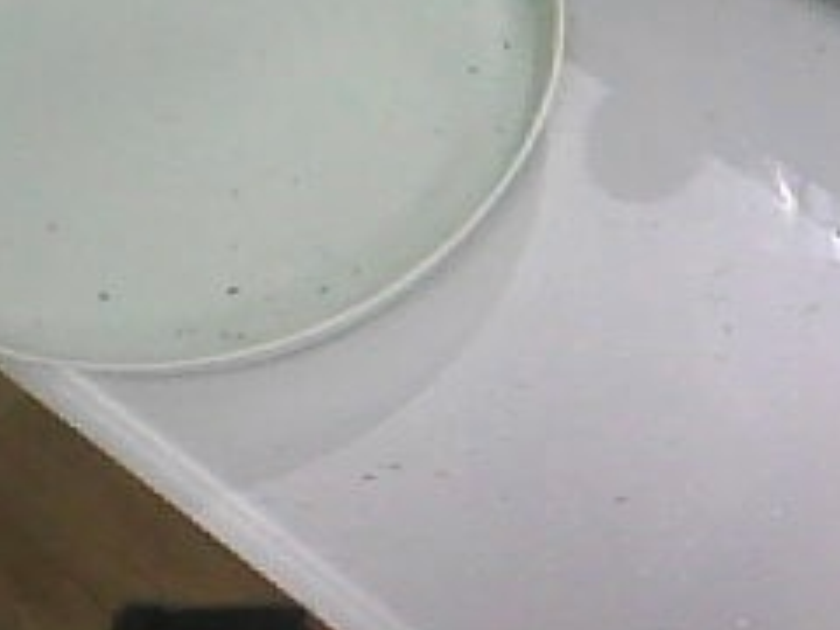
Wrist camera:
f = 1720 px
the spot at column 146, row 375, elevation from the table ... 1.5 centimetres
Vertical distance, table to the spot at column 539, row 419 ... 0.0 centimetres
